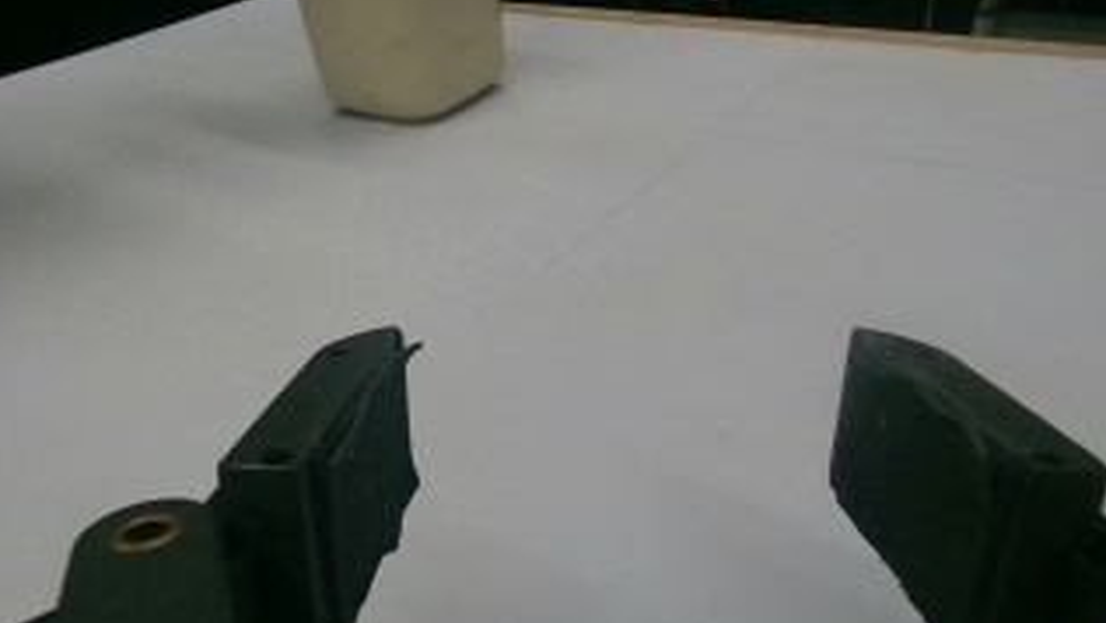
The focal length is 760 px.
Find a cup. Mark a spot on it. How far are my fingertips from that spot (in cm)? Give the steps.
Where the fingertips would meet: at (622, 408), depth ≈ 11.2 cm
Cup: at (397, 26), depth ≈ 34.6 cm
Ahead = object depth - fingertip depth = 34.6 - 11.2 = 23.4 cm
Right of the fingertips ≈ -8.4 cm
Down from the fingertips ≈ -16.0 cm
Straight-line distance = √(ahead² + right² + down²) = √(23.4² + (-8.4)² + (-16.0)²) = 29.6 cm
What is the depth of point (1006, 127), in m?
0.317
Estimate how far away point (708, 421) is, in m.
0.193
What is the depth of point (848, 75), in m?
0.382
